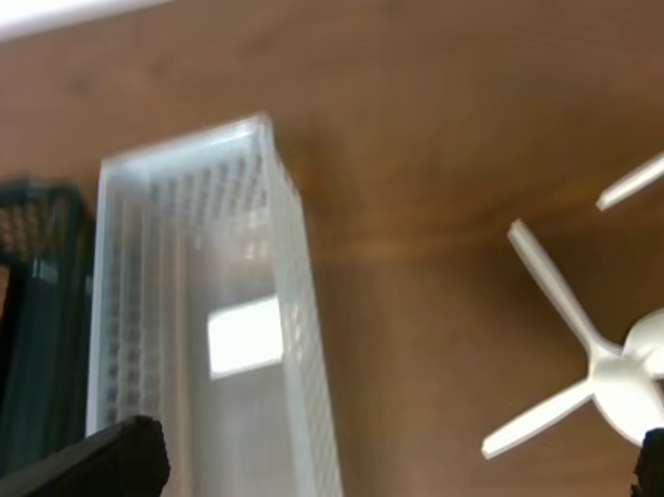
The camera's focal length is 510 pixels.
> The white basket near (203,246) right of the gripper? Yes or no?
no
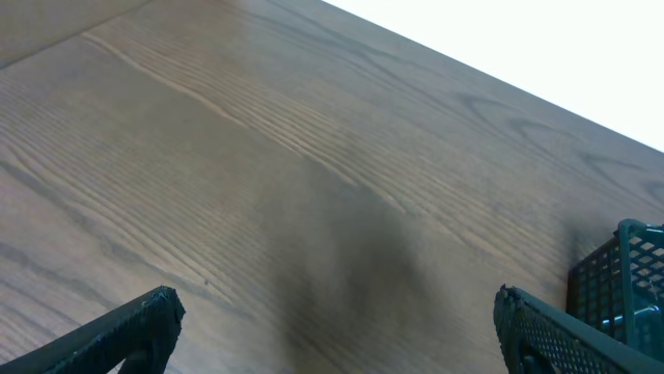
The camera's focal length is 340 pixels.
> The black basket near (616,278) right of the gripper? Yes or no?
yes
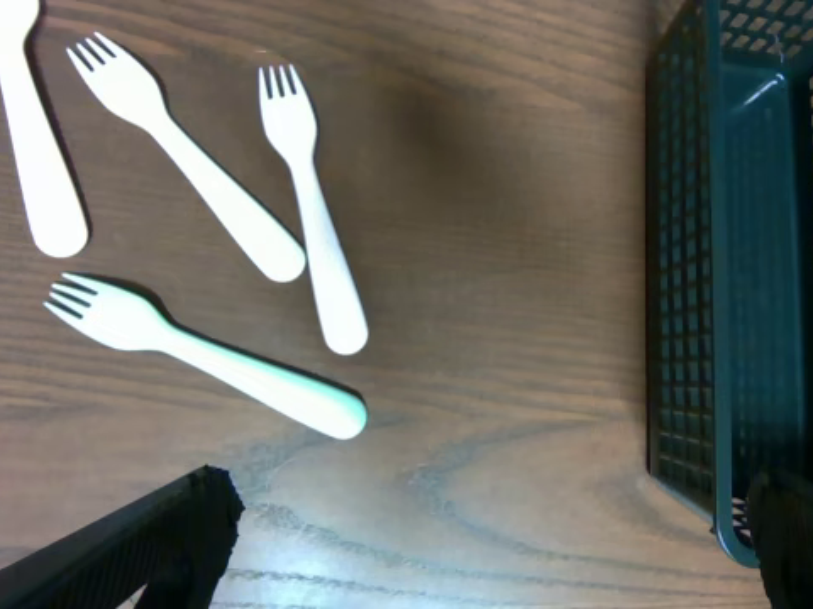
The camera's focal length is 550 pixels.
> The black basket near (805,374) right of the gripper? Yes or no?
yes
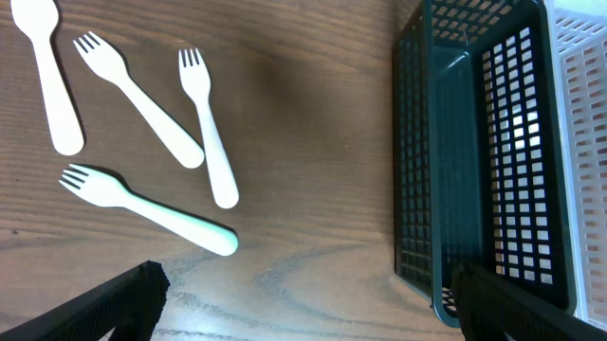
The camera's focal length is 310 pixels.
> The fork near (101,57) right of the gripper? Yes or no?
no
